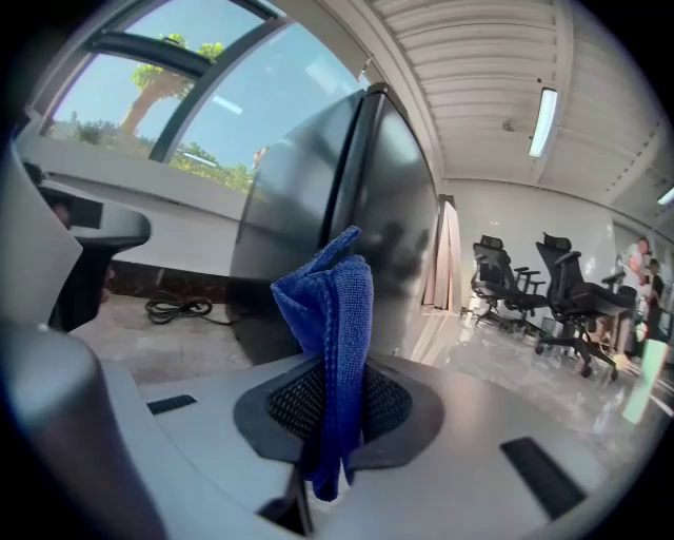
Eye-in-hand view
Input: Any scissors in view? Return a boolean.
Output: false
Input: Find the blue cloth. Give the pixel, then the depth in metres. Answer can't see it if you can't see it.
Output: (x=332, y=339), 0.068 m
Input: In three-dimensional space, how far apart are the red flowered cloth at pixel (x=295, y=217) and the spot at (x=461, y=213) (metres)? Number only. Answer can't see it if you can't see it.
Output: can't see it
